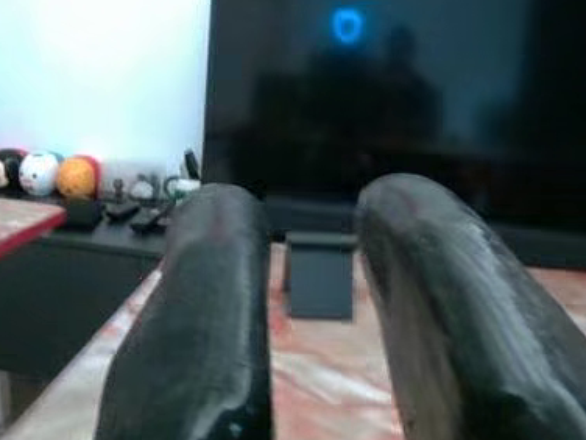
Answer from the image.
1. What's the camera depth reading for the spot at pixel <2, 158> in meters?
1.579 m
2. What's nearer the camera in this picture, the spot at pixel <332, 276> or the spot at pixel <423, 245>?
the spot at pixel <423, 245>
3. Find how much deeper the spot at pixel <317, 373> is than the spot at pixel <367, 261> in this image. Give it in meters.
0.397 m
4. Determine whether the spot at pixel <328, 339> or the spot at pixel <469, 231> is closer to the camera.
the spot at pixel <469, 231>
